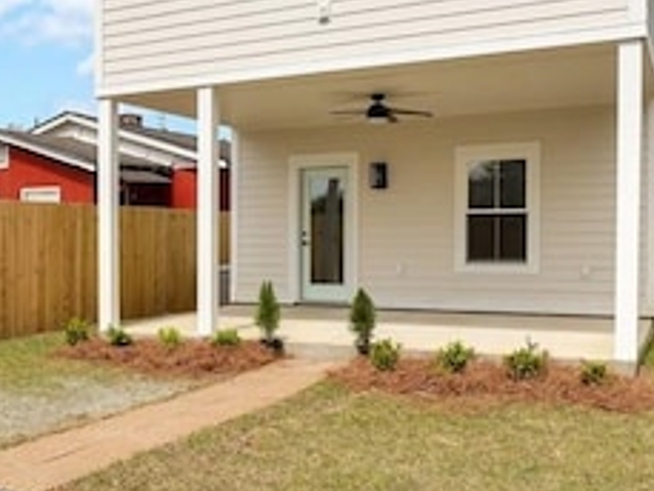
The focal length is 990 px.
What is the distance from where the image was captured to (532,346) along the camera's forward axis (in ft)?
28.1

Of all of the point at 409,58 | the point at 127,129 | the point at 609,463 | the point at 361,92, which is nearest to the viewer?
the point at 609,463

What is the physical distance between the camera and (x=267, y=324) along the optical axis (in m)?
9.72

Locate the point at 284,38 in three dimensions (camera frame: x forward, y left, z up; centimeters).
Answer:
(939, 40, 197)

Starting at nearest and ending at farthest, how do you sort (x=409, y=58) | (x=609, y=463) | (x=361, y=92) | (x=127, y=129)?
(x=609, y=463), (x=409, y=58), (x=361, y=92), (x=127, y=129)

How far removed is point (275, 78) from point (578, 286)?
4621mm

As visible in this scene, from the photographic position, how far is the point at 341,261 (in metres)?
13.1

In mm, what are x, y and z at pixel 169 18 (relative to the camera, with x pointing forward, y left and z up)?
(9827, 1571, 2303)

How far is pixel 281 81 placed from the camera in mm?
9664

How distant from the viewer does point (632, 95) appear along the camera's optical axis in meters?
8.34

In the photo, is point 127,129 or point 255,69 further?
point 127,129

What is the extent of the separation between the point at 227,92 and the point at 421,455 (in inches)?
206

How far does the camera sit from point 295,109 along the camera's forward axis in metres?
11.8

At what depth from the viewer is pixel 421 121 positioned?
1259 cm

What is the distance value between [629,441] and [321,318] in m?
5.28

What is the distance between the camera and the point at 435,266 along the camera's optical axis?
1271cm

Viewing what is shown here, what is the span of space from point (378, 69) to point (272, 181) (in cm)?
436

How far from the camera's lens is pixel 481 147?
490 inches

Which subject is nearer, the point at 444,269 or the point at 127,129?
the point at 444,269

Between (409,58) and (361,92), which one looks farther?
(361,92)

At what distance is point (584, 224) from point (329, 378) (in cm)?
476

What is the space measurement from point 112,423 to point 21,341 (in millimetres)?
4522

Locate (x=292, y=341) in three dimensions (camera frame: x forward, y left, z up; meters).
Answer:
(9.78, 0.36, -0.88)
